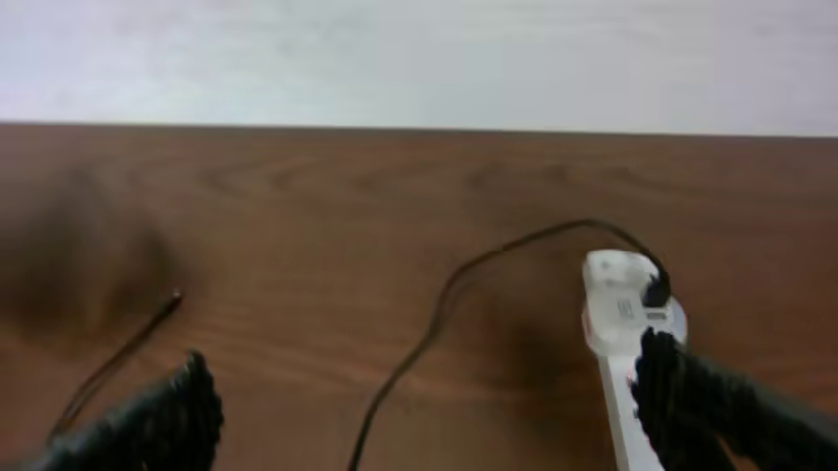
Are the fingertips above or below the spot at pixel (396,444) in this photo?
above
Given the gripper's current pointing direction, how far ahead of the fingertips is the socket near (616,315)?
0.192 m
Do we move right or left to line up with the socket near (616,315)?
right
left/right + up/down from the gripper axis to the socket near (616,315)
right 0.150 m and down 0.117 m
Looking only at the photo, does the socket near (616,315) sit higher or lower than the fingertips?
higher
